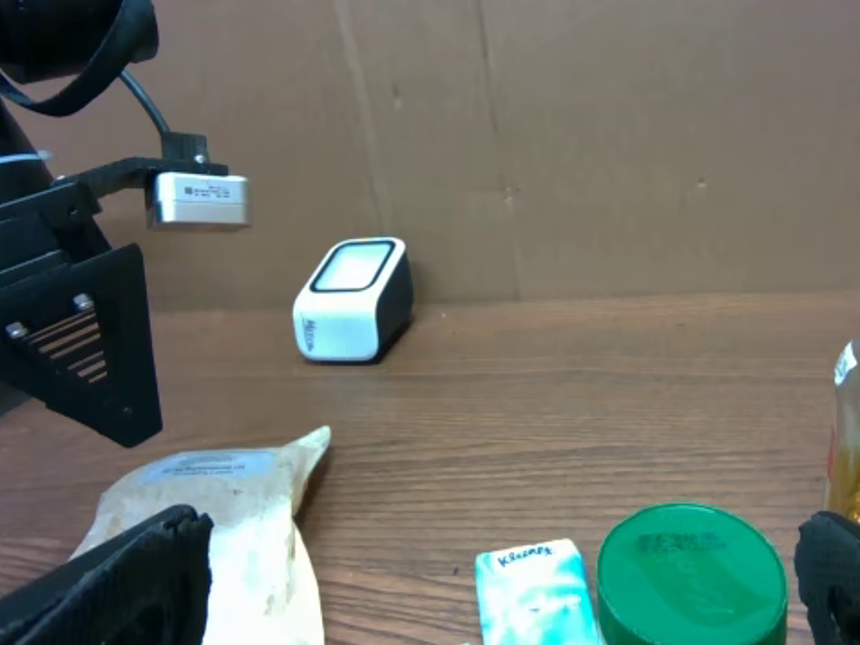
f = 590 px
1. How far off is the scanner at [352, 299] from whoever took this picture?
546 mm.
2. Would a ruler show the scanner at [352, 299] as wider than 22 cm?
no
